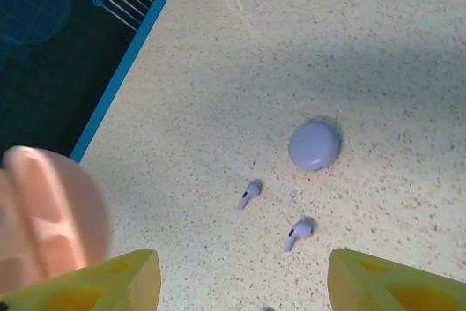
In image coordinates, the gripper lies on the following side of the lavender earbuds: left.
camera-frame move from the closed lavender case at <315, 144> to the lavender earbuds at <298, 232>: 1.9 cm left, 7.7 cm down and 1.5 cm back
